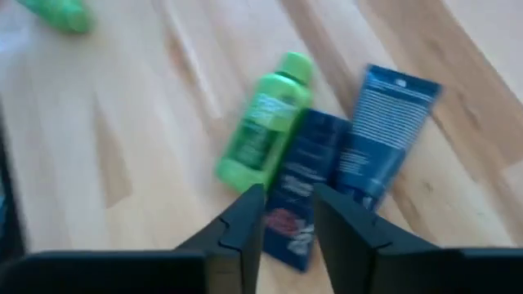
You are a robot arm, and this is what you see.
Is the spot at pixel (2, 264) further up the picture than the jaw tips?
No.
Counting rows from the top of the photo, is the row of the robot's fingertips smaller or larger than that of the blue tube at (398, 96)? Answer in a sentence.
The row number is larger for the robot's fingertips.
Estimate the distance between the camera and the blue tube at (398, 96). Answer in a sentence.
The scene depth at the blue tube at (398, 96) is 16.2 cm.
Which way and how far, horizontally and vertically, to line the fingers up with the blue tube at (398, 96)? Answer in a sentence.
Aligning the claw with the blue tube at (398, 96) in the gripper's own frame takes 7.0 cm right and 2.7 cm up.
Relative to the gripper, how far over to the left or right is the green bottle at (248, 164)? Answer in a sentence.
Seen from the wrist camera, the green bottle at (248, 164) is offset from the fingertips by 2.3 cm left.
